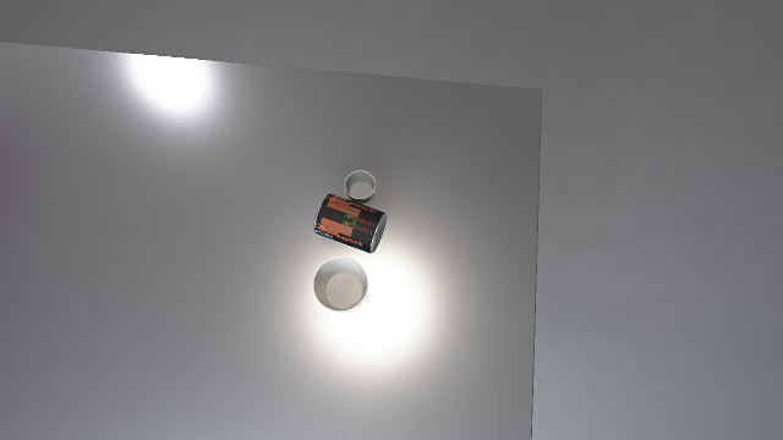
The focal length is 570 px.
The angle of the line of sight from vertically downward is 17 deg.
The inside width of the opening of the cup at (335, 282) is 3.4 inches.
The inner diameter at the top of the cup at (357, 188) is 2.0 inches.
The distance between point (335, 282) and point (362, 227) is 4.4 inches.
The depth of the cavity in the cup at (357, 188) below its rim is 1.5 inches.
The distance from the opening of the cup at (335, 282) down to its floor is 2.3 inches.
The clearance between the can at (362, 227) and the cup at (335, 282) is 1.1 inches.
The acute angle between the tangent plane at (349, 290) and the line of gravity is 90 deg.
